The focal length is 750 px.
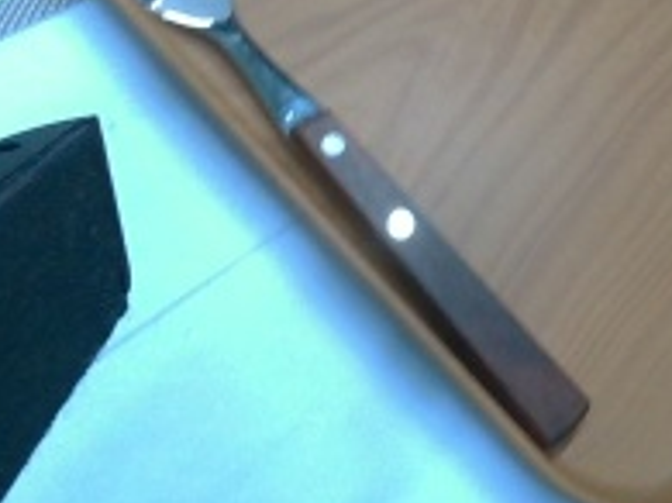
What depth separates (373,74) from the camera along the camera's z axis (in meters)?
0.208

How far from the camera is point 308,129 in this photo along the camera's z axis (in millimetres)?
197

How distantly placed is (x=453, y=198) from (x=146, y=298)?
7.9cm

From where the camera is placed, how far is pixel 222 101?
0.201m

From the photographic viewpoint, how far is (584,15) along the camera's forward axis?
0.224 m

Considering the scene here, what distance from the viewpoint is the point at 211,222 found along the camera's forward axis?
191 mm

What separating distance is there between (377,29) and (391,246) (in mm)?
69

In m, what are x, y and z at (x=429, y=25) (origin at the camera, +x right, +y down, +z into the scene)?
(0.028, -0.067, 0.217)

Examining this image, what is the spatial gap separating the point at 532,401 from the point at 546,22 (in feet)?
0.388

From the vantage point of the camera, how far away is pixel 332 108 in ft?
0.665

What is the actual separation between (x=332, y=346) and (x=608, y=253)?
3.02 inches

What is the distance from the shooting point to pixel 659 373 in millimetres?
179

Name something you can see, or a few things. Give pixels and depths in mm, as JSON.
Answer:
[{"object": "fork", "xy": [315, 129], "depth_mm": 197}]

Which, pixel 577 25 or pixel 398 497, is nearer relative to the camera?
pixel 398 497

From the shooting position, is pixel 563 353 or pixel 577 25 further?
pixel 577 25

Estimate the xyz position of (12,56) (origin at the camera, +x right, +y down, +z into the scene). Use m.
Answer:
(-0.083, -0.051, 0.205)

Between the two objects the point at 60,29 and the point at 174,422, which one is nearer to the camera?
the point at 174,422

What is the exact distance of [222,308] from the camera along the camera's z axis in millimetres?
182
